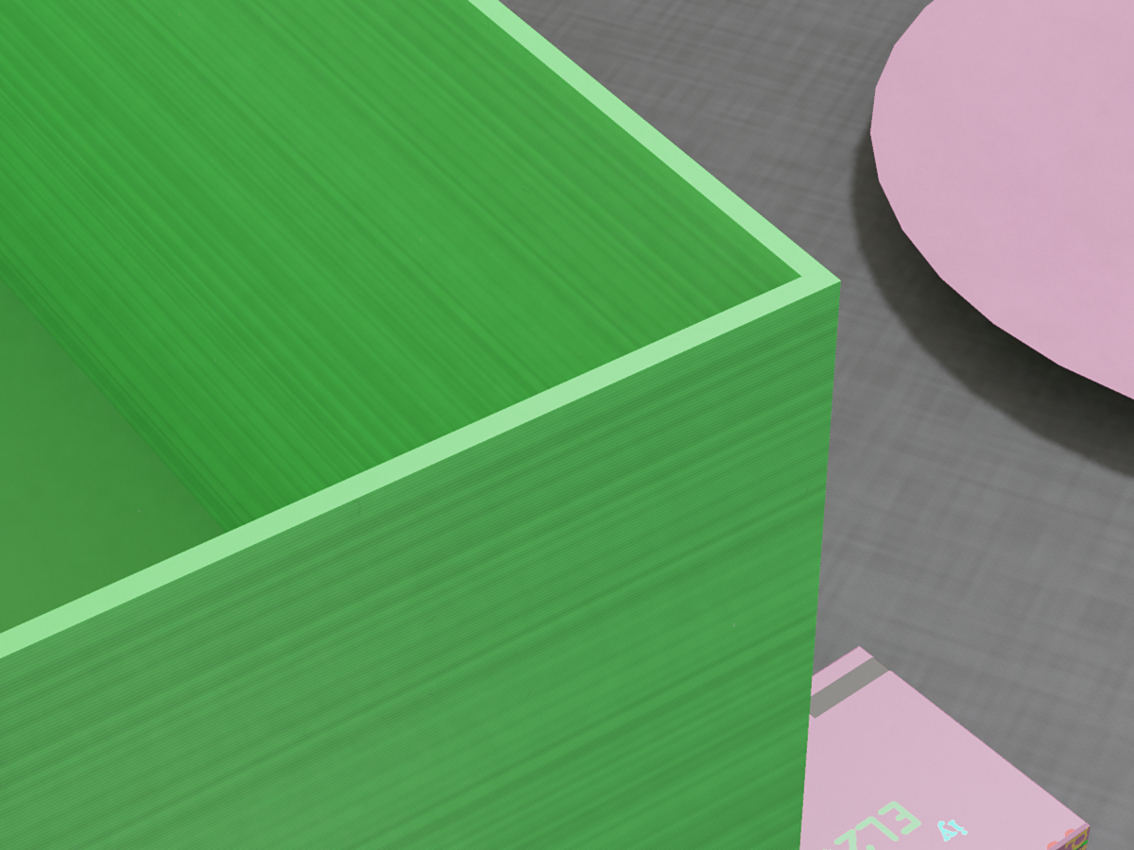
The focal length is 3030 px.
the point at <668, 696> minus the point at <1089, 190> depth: -34.4 centimeters.
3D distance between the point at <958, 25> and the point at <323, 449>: 30.1 centimeters.
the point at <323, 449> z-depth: 66.6 centimeters.
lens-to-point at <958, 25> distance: 88.4 centimeters.
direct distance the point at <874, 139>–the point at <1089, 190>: 6.3 centimeters.
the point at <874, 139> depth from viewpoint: 83.8 centimeters.
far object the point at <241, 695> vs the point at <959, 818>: The point at <959, 818>.
